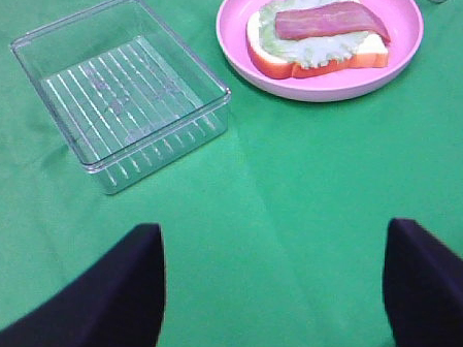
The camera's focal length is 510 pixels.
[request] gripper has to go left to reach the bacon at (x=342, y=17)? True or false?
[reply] False
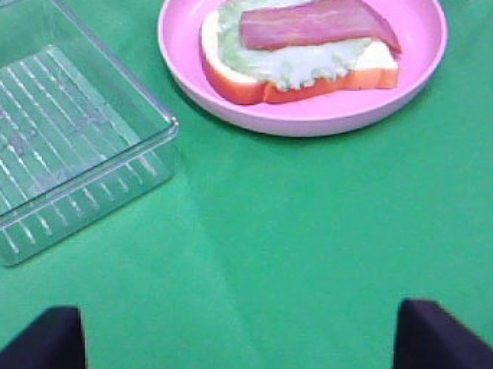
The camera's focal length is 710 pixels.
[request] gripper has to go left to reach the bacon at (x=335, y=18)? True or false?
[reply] False
